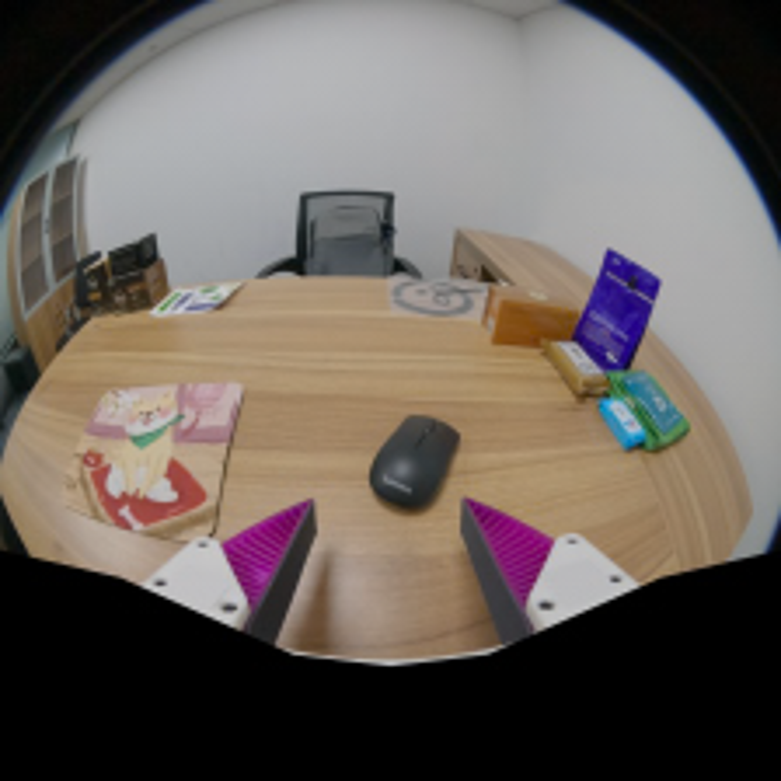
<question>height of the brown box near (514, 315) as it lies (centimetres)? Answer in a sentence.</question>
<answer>Its top is 7.7 cm up.</answer>
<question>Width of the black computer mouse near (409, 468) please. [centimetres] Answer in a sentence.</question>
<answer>I'd estimate 5.7 cm.</answer>
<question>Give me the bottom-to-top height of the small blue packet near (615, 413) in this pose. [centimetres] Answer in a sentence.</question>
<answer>It stands 2.1 cm high.</answer>
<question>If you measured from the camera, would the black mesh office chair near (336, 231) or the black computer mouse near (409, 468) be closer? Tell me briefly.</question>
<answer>Closer: the black computer mouse</answer>
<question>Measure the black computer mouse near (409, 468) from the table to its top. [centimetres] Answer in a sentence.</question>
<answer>Its top is 3.0 cm up.</answer>
